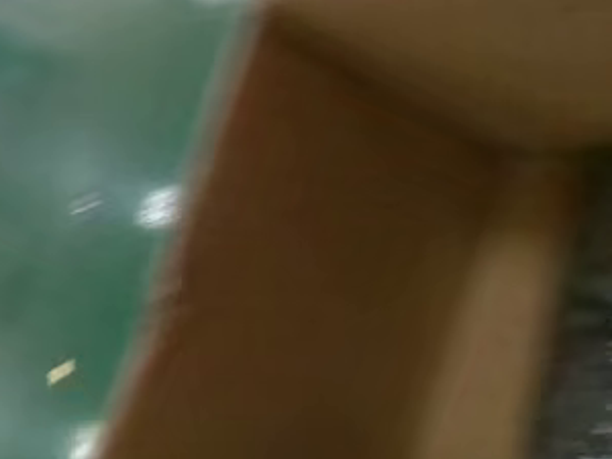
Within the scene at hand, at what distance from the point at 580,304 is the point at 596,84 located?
90 mm

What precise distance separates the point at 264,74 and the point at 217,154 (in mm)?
33

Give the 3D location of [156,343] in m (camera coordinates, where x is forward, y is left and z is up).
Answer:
(0.265, 0.050, -0.038)

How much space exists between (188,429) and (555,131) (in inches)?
6.80

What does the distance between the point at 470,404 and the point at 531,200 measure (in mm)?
89

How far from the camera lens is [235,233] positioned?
0.906 feet

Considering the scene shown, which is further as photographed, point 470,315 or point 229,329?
point 470,315

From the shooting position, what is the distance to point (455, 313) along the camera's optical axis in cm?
35.4

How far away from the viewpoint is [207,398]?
0.926 feet

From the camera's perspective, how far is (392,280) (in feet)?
1.077

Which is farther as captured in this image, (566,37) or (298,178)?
(298,178)

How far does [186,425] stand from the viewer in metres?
0.279

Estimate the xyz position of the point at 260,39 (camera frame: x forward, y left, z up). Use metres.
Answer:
(0.270, 0.016, 0.065)

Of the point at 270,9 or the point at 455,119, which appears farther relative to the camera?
the point at 455,119

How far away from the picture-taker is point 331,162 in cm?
29.8

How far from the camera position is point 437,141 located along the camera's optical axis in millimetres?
331

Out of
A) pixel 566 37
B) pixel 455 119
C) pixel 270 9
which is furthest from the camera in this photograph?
pixel 455 119

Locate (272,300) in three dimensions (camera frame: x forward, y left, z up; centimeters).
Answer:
(29.2, 1.3, -2.6)

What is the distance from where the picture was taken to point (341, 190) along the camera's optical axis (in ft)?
0.994

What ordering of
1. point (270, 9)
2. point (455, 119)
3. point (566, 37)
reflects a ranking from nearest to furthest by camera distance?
1. point (566, 37)
2. point (270, 9)
3. point (455, 119)

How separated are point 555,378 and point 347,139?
4.48 inches

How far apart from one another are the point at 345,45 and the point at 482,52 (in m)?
0.054

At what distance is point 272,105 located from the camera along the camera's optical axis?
0.908ft
